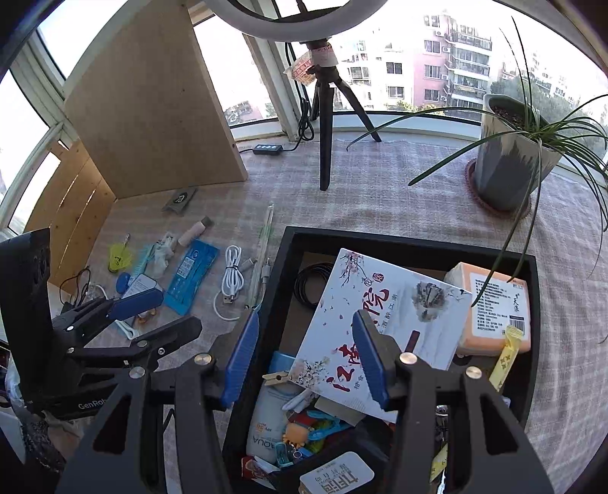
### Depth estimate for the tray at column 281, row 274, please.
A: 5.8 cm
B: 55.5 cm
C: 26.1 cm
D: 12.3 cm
C

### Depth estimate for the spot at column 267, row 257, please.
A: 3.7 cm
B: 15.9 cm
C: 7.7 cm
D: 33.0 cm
D

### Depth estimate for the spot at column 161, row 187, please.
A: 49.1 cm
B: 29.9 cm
A

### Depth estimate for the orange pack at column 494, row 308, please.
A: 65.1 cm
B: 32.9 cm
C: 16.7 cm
C

